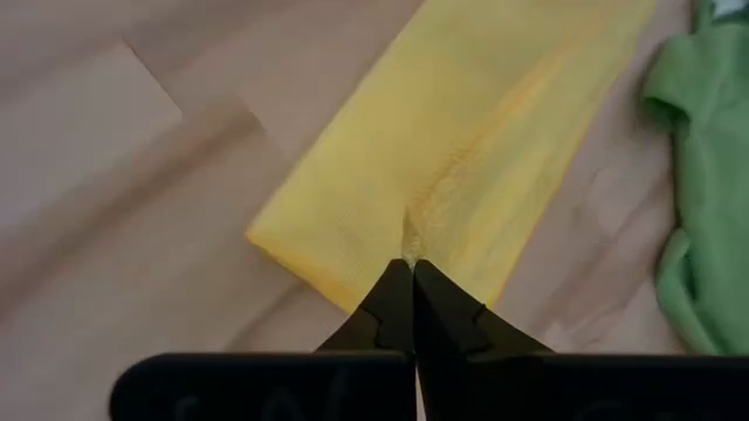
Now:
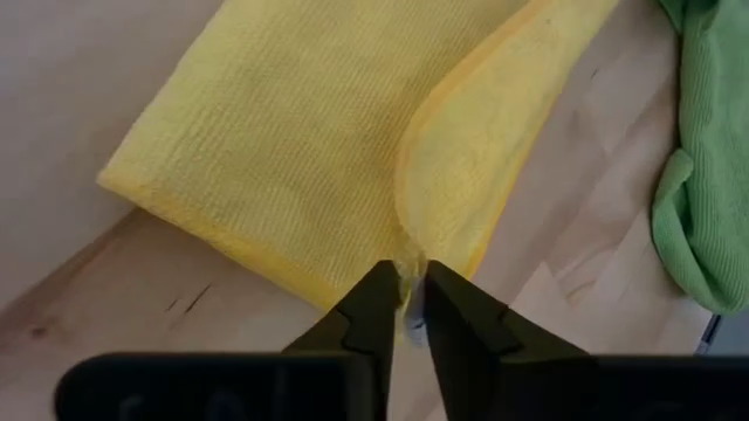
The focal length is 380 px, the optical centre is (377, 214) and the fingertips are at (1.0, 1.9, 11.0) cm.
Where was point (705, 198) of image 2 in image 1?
[705, 269]
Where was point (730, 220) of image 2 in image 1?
[732, 288]
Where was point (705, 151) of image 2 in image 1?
[702, 231]
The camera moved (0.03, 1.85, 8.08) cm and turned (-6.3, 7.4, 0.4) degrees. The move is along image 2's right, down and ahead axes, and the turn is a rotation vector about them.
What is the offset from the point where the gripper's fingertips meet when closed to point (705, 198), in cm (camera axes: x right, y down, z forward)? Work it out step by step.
Same point in image 1: (705, 269)
Lens distortion: small
Corrected for the turn = (705, 269) rotated by (6.3, -7.4, -0.4) degrees = (625, 222)
Disparity in x = 625 - 705 = -80 px
Pixels from centre = 625 - 377 = 248 px
Depth = (focal length * move right - pixels from centre * move ahead) / disparity = (380 * 0.03 - 248 * 8.08) / (-80) = (11.4 - 2003.84) / (-80) = -1992.44 / (-80) = 24.9 cm
Right of the camera: about 21.8 cm
Down from the camera: about -1.1 cm
From the fingertips = (right, down, depth) - fingertips = (21.8, -1.1, 24.9) - (1.0, 1.9, 11.0) = (20.8, -3.0, 13.9) cm
If I closed now, would that point be between the fingertips? no
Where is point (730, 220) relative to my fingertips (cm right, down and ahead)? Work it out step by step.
Same point in image 1: (732, 288)
Lens distortion: small
Corrected for the turn = (732, 288) rotated by (6.3, -7.4, -0.4) degrees = (646, 238)
Disparity in x = 646 - 730 = -84 px
Pixels from centre = 646 - 377 = 269 px
Depth = (focal length * move right - pixels from centre * move ahead) / disparity = (380 * 0.03 - 269 * 8.08) / (-84) = (11.4 - 2173.52) / (-84) = -2162.12 / (-84) = 25.7 cm
Right of the camera: about 24.3 cm
Down from the camera: about 0.4 cm
From the fingertips = (right, down, depth) - fingertips = (24.3, 0.4, 25.7) - (1.0, 1.9, 11.0) = (23.3, -1.5, 14.7) cm
If I closed now, would that point be between the fingertips? no
